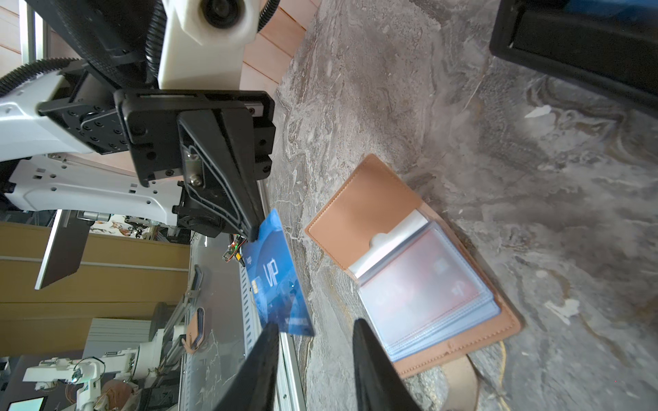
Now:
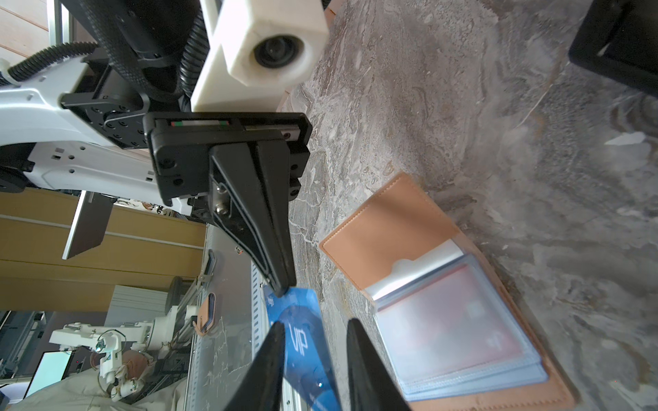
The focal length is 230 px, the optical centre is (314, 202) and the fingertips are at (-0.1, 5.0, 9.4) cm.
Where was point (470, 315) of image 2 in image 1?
[437, 272]
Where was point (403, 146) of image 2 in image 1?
[373, 139]
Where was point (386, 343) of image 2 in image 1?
[371, 314]
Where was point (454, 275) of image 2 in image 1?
[422, 240]
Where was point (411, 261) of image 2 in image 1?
[385, 234]
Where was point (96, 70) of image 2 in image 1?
[71, 81]
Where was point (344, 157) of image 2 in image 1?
[322, 156]
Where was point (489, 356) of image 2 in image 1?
[454, 303]
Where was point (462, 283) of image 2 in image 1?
[428, 246]
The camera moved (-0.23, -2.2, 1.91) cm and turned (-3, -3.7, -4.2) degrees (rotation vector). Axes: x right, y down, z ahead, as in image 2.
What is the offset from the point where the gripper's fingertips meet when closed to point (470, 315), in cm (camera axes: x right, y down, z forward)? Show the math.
In image 1: (437, 272)
Lens distortion: small
Corrected for the turn = (437, 272) rotated by (3, 3.7, 4.2) degrees = (449, 271)
Shift in y = 271 − 315 = -44 px
Pixels from centre = 271 − 202 = 69 px
Depth = (focal length × move down − pixels from centre × move ahead) ÷ shift = (230 × (-2.2) − 69 × 1.91) ÷ (-44) = (-506 − 131.79) ÷ (-44) = -637.79 ÷ (-44) = 14.5 cm
Right of the camera ≈ 9.9 cm
Down from the camera ≈ 6.8 cm
From the fingertips = (right, down, depth) − fingertips = (9.9, 6.8, 14.5) − (-0.1, 5.0, 9.4) = (10.0, 1.8, 5.1) cm
Between the fingers? no
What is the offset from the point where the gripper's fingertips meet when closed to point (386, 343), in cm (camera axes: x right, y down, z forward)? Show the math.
In image 1: (371, 314)
Lens distortion: small
Corrected for the turn = (371, 314) rotated by (3, 3.7, 4.2) degrees = (378, 306)
Shift in y = 306 − 343 = -37 px
Pixels from centre = 306 − 202 = 104 px
Depth = (focal length × move down − pixels from centre × move ahead) ÷ shift = (230 × (-2.2) − 104 × 1.91) ÷ (-37) = (-506 − 198.64) ÷ (-37) = -704.64 ÷ (-37) = 19.0 cm
Right of the camera ≈ 6.1 cm
Down from the camera ≈ 11.0 cm
From the fingertips = (right, down, depth) − fingertips = (6.1, 11.0, 19.0) − (-0.1, 5.0, 9.4) = (6.2, 6.0, 9.6) cm
Between the fingers? no
